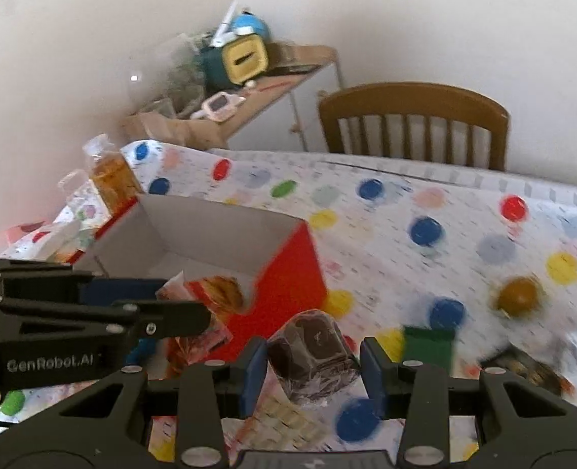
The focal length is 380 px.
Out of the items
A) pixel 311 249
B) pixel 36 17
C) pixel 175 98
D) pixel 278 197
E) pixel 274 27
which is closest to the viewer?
pixel 311 249

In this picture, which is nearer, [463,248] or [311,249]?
[311,249]

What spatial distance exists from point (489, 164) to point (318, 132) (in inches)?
21.05

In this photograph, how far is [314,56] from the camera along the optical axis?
1.162 meters

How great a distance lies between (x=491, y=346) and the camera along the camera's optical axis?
1.012ft

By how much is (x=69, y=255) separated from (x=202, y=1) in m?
0.975

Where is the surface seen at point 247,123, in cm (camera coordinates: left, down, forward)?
(9.6, -25.5, 84.9)

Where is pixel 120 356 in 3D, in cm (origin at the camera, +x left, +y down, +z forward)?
(6.3, 4.4, 12.6)

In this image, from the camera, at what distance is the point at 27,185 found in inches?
28.96

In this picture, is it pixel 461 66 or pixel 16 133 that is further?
pixel 461 66

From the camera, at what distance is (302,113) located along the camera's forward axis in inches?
40.74

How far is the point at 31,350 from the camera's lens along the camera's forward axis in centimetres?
9.7

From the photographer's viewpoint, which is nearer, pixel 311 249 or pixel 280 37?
pixel 311 249

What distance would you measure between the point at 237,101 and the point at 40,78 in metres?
0.512

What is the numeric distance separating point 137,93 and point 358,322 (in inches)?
31.20

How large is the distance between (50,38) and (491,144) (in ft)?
3.425

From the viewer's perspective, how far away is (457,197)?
484mm

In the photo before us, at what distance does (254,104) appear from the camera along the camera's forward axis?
0.913 metres

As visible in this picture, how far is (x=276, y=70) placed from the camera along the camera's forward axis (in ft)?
3.661

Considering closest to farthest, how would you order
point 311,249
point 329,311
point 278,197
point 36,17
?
1. point 311,249
2. point 329,311
3. point 278,197
4. point 36,17

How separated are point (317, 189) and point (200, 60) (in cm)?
65.3

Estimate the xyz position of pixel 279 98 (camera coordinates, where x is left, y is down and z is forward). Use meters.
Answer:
(0.025, -0.351, 0.938)

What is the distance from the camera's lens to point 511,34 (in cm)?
81.3
